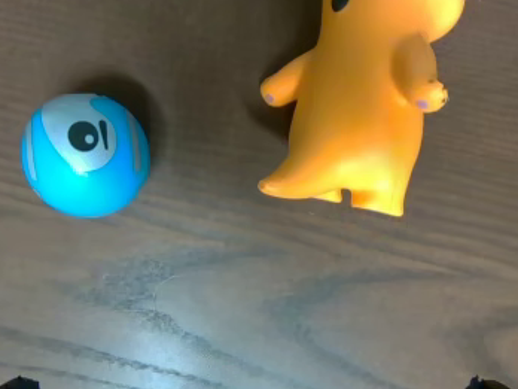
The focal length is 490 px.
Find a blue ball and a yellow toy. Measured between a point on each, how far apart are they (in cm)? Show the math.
Blue ball: at (85, 145), depth ≈ 20.7 cm
Yellow toy: at (362, 84), depth ≈ 20.9 cm
Gap in the image plane ≈ 12.2 cm
Depth gap = 20.9 - 20.7 = 0.2 cm
Total distance = √(gap in the image plane² + depth gap²) = √(12.2² + 0.2²) = 12.2 cm
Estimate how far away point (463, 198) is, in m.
0.278
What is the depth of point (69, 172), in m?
0.208
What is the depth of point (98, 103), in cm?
21.5
